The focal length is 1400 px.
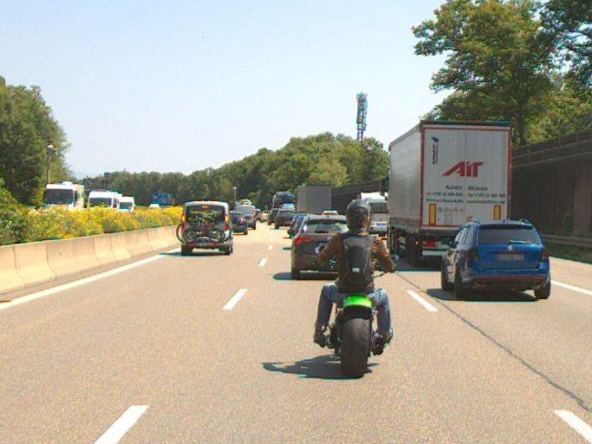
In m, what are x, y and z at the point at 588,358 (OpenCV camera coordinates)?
(3.24, 1.44, 15.41)

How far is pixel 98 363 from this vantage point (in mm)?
14560

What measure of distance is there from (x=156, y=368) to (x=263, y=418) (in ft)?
11.3

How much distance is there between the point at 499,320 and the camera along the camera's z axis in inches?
817

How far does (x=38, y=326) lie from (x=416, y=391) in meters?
8.01

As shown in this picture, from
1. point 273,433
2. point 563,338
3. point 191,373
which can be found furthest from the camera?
point 563,338

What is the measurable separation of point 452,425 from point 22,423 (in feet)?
10.3

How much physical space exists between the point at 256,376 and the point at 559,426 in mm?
3784

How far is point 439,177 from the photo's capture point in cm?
3878

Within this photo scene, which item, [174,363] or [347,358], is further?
[174,363]

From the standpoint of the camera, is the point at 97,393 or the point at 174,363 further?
the point at 174,363

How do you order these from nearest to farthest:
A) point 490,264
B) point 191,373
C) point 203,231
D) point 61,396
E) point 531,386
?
point 61,396 → point 531,386 → point 191,373 → point 490,264 → point 203,231

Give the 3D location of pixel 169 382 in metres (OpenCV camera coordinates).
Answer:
(-1.15, 1.39, 12.81)

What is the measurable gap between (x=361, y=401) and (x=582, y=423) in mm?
1964

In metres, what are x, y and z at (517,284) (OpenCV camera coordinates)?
(4.09, 1.09, 25.73)

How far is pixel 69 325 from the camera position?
63.4 ft

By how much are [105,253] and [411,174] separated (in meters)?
9.67

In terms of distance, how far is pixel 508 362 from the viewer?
48.9 ft

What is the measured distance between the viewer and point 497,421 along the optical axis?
10552 millimetres

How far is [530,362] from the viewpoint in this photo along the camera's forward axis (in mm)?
14961

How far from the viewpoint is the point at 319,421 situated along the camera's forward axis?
10468 mm

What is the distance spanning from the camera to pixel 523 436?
986 centimetres

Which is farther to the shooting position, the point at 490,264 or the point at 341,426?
the point at 490,264
